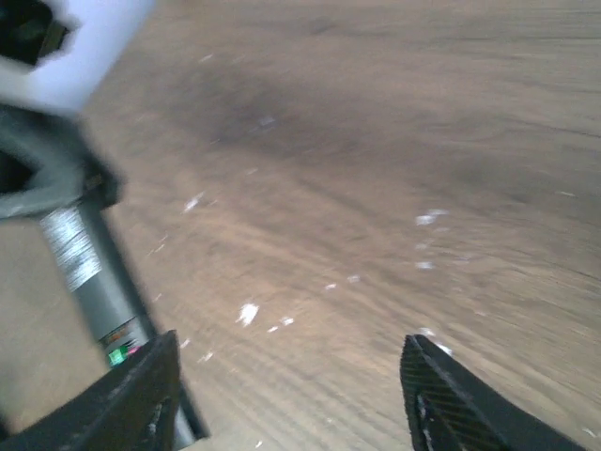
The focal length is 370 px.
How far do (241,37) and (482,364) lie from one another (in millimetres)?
512

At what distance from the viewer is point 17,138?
17.6 centimetres

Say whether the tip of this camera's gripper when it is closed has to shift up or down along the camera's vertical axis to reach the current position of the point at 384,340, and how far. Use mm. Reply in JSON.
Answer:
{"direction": "down", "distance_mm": 63}

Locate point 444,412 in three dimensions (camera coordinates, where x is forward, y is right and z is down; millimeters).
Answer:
(80, 32, 41)

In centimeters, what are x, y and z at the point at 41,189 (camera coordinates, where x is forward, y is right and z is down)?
(17.3, -12.2, -1.7)

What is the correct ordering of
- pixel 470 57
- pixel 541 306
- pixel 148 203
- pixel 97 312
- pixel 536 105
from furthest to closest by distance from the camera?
pixel 148 203, pixel 470 57, pixel 536 105, pixel 541 306, pixel 97 312

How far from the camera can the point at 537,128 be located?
0.329m

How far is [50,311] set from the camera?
46.3cm

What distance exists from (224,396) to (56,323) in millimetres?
260

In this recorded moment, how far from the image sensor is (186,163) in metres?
0.475

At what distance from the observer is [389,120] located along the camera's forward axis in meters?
0.389

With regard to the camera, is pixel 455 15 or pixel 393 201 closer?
pixel 393 201

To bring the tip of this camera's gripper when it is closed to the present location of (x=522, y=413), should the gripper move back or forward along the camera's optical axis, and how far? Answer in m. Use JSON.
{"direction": "back", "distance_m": 0.036}

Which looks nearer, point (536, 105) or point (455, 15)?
point (536, 105)

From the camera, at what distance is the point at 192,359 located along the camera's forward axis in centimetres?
36.6

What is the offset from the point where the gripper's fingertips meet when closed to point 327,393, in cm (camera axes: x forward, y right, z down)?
(21.3, 2.3, 10.7)

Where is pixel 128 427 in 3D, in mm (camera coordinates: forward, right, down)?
(75, -35, 42)

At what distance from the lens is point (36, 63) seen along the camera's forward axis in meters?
0.213

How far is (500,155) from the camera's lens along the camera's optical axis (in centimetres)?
33.2

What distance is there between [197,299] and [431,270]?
23.8cm

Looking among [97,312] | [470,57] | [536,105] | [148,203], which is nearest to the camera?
[97,312]

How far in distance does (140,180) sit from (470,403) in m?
0.501

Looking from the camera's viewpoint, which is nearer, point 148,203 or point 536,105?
point 536,105

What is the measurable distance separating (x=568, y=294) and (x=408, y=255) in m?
0.122

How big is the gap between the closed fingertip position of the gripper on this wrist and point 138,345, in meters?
0.104

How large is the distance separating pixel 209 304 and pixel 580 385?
1.042 feet

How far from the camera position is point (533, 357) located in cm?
26.6
